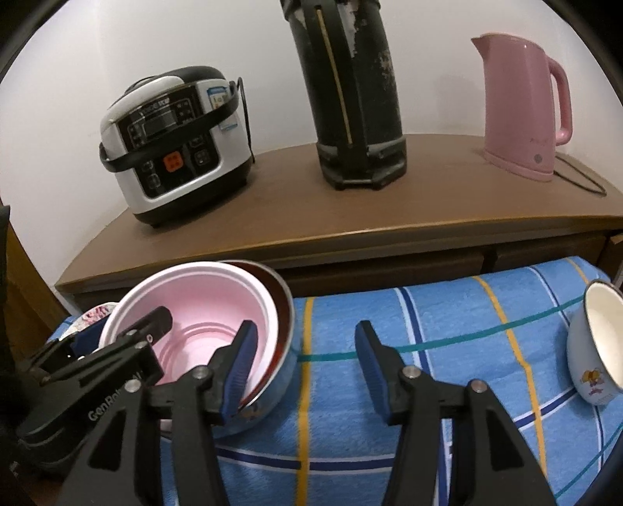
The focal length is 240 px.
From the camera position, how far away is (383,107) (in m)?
0.199

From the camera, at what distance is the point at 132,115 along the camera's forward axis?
0.588 ft

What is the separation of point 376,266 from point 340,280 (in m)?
0.036

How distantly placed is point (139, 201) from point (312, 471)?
0.336 meters

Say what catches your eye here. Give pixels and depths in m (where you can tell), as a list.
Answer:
- pink kettle (522,109)
- white enamel cup (595,350)
- tall dark thermos (350,97): 0.179 m

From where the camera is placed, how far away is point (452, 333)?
146 mm

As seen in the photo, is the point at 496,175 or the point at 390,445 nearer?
the point at 390,445

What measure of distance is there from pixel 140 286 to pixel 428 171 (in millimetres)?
337

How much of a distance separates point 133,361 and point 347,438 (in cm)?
12.3

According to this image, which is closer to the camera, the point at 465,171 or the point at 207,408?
the point at 207,408

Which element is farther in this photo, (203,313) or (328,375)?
(203,313)

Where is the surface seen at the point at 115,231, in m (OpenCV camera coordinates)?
(-0.396, -0.074, 0.381)

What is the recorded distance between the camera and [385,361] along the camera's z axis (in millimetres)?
80

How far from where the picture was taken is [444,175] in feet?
0.817

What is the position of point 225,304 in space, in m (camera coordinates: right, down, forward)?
(-0.057, 0.028, 0.166)

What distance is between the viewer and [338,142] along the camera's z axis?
8.73 inches

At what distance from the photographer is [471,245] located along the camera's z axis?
18.3 centimetres

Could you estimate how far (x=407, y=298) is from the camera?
181 mm
